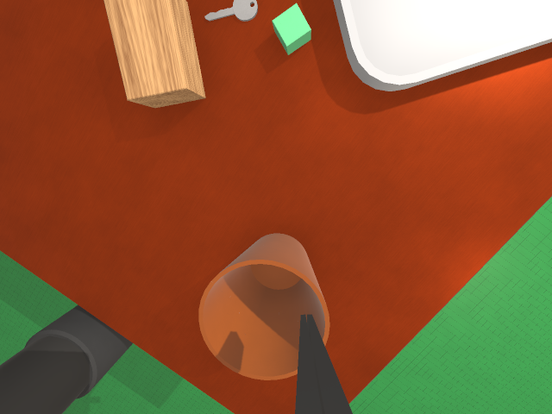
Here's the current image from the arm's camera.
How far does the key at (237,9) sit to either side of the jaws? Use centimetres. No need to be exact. 5 centimetres left, roughly.
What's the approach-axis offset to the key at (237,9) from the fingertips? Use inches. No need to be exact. The key at (237,9): 6 inches.
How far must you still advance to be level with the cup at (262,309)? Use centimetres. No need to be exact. Still 11 centimetres.
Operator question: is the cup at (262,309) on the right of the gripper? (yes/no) No.
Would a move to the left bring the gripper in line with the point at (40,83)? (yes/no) Yes.
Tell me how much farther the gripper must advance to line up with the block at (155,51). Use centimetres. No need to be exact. The block at (155,51) is 11 centimetres ahead.
